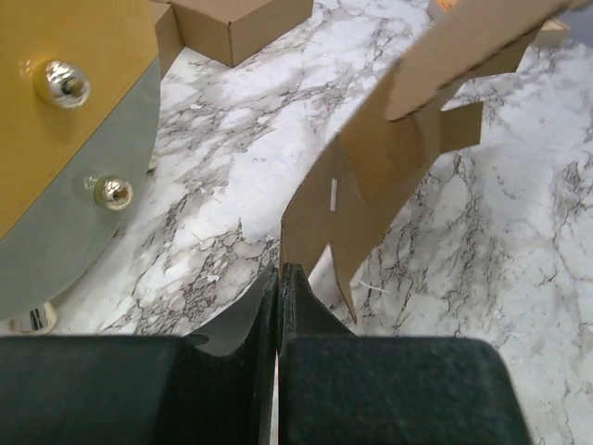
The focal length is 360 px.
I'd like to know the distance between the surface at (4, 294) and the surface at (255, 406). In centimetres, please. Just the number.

18

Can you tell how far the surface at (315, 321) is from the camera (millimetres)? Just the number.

87

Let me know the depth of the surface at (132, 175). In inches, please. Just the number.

10

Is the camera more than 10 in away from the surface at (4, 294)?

no

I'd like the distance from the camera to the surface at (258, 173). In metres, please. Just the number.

0.33

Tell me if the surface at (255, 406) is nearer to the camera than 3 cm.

no

